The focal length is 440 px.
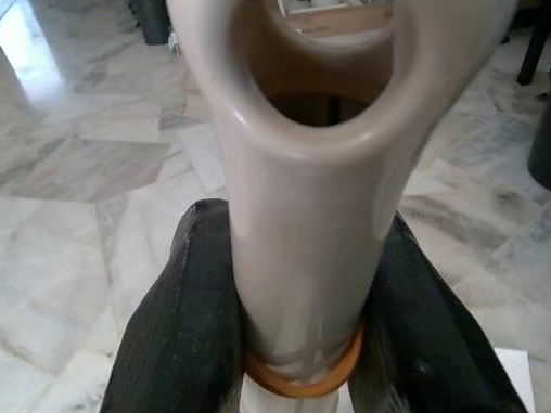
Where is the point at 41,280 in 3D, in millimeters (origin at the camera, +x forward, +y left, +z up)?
(1039, 560, -177)

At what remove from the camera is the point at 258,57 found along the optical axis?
73mm

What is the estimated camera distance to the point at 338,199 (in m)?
0.064

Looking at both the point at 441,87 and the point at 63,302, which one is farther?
the point at 63,302

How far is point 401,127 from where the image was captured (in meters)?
0.065

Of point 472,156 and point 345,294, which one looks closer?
point 345,294

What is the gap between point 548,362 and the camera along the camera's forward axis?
85.2 cm

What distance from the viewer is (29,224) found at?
117.1 cm

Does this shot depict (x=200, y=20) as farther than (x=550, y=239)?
No

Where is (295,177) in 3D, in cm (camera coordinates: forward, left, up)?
(6.1, -0.3, 0.4)

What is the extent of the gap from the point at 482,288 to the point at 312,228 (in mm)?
993

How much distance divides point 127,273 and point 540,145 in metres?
1.049

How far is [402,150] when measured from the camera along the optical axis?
0.226 feet

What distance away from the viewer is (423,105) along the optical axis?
2.72 inches

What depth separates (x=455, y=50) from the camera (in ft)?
0.204

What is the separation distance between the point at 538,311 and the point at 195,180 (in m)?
0.872

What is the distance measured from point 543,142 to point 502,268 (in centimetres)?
35.3
